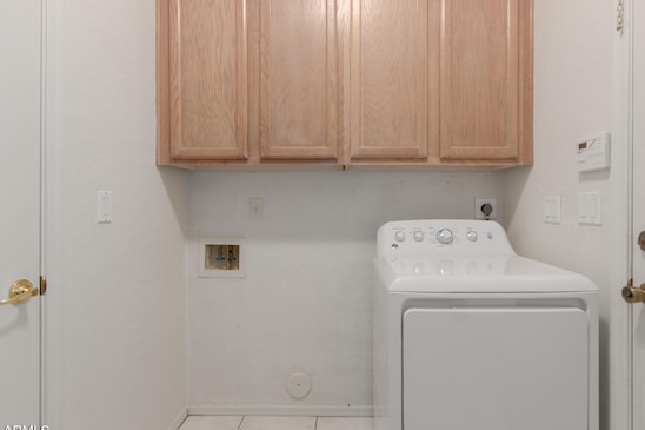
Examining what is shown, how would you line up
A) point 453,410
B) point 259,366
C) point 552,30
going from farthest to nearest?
point 259,366 > point 552,30 > point 453,410

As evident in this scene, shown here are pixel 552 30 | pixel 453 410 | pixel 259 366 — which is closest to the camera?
pixel 453 410

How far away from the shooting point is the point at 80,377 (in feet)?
3.92

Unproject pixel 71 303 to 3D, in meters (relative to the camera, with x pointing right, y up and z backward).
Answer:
(-0.77, -0.27, -1.15)

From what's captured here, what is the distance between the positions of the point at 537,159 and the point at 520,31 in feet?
1.88

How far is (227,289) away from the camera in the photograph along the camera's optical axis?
1945 mm

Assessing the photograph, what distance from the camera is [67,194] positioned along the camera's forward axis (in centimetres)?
113

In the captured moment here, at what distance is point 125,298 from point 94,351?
0.70 ft

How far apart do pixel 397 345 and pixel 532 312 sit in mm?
408

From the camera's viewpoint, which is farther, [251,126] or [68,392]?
[251,126]

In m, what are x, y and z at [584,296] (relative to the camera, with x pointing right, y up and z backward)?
(0.78, -0.24, -1.01)

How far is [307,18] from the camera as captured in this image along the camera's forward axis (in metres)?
1.53

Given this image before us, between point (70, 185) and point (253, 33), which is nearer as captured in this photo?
point (70, 185)

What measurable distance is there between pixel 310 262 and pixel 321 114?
0.79m

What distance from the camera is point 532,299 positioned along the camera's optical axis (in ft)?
3.36

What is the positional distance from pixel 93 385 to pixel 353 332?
3.74 feet

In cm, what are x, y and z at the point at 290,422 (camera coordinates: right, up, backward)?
(-16, -105, -185)

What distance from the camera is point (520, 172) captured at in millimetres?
1636

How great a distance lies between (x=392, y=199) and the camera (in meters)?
1.88

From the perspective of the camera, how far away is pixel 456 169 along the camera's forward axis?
70.0 inches

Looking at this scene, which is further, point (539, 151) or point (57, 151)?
point (539, 151)

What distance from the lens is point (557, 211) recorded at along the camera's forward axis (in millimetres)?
1346

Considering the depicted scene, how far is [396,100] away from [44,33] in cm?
123
